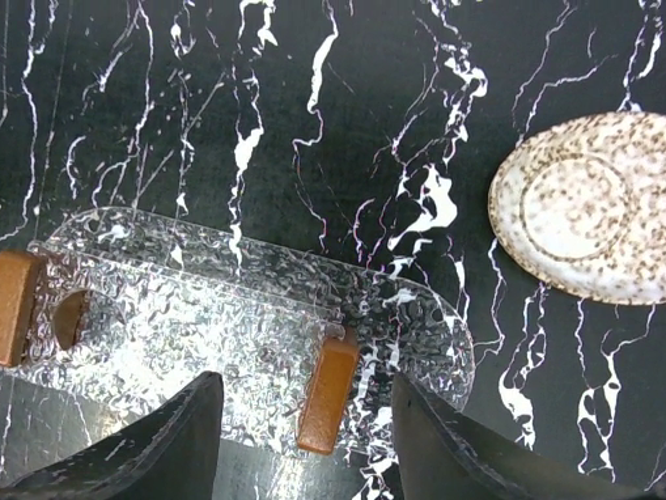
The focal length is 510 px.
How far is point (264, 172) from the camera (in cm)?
32.7
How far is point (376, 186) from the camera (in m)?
0.326
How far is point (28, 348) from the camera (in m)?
0.270
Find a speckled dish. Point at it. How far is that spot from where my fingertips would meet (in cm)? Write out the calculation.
Where the fingertips would meet: pixel (309, 386), depth ≈ 14.9 cm
Speckled dish: pixel (607, 206), depth ≈ 31.7 cm
Forward = object depth − fingertip depth = 31.7 − 14.9 = 16.8 cm
Right of the fingertips ≈ 18.4 cm
Down from the fingertips ≈ -9.0 cm
Total distance = √(forward² + right² + down²) = √(16.8² + 18.4² + (-9.0)²) = 26.5 cm
